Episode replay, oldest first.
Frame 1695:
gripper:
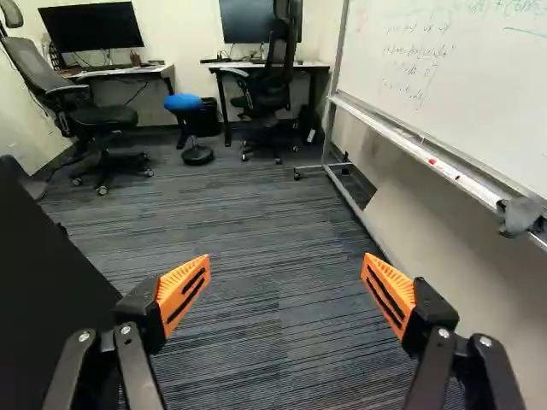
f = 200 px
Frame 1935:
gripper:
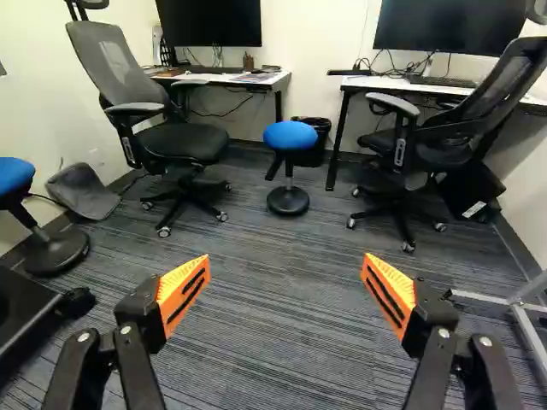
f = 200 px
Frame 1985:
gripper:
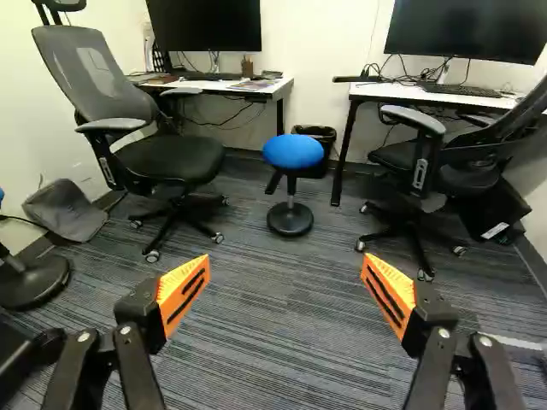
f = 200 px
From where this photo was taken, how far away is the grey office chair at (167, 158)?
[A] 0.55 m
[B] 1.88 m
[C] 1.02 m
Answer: C
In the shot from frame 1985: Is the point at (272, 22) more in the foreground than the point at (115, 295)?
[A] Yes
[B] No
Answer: B
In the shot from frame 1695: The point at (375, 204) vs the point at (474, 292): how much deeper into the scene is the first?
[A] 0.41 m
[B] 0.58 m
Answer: B
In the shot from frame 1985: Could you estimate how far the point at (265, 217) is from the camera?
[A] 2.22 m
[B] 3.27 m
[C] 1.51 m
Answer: C
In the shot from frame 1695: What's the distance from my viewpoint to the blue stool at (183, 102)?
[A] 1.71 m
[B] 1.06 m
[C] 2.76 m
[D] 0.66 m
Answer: A
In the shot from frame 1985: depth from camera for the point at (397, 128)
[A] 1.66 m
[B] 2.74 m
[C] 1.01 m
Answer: A
